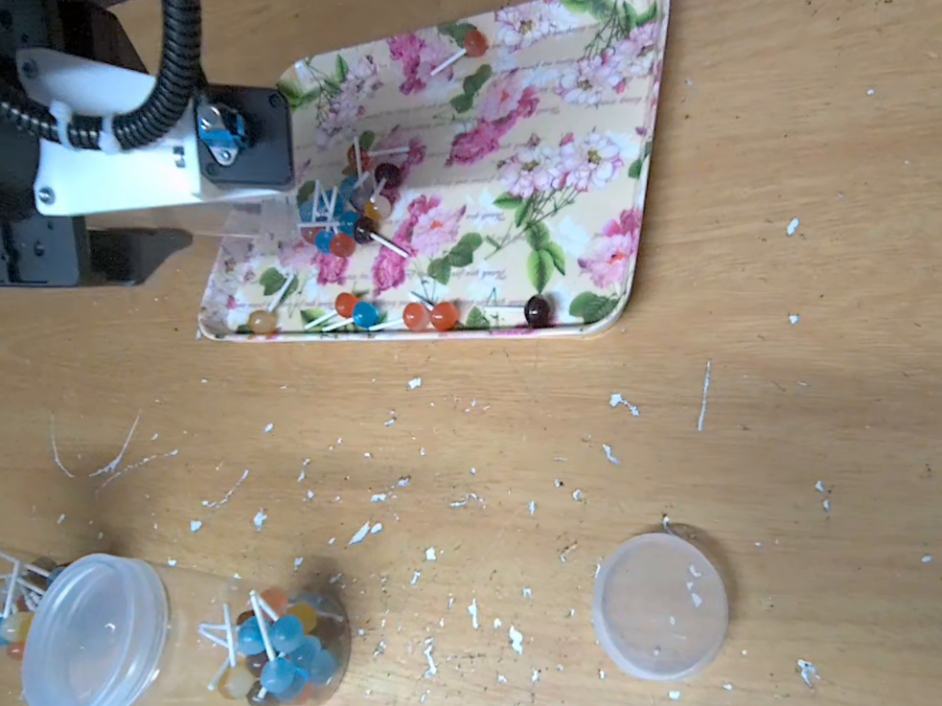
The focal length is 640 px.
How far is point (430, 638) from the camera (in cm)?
30.7
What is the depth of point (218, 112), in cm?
22.5
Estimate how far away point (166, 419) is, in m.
0.43
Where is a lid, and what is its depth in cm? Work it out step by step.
Position in the image: (659, 606)
Edge pixels: (606, 653), (713, 564)
Size in pixels = √((713 − 606)² + (653 − 564)²) = 139 px
Physical size ≈ 5.6 cm
Distance from the camera = focal length × physical size ÷ size in pixels = 640 × 5.6 ÷ 139 = 25.8 cm
